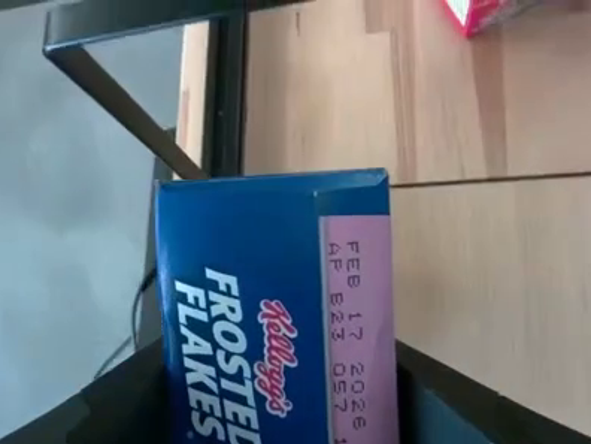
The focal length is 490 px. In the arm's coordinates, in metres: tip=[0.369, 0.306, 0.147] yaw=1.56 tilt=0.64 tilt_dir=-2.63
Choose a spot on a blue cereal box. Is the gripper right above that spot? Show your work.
Blue cereal box: pixel (269, 352)
Where the gripper would land: (281, 358)
Gap right in the image ≈ 0.006 m (measured in the arm's xy plane; from this camera angle, the point appears left of the landing spot)
Gap up in the image ≈ 0.000 m
Image right, in the arm's axes = (cos(yaw), sin(yaw)) = (cos(1.56), sin(1.56)) = (0.011, 1.000)
Image up, in the arm's axes = (-sin(yaw), cos(yaw)) = (-1.000, 0.011)
Move = gap right × image right + gap up × image up = 0.006 × (0.011, 1.000) + 0.000 × (-1.000, 0.011) = (0.000, 0.006) m
New position = tip + move = (0.369, 0.306) + (0.000, 0.006) = (0.369, 0.312) m
Distance to move = √(0.000² + 0.006²) = 0.006 m
Lined up (within 0.02 m)? 0.006 < 0.02, so yes
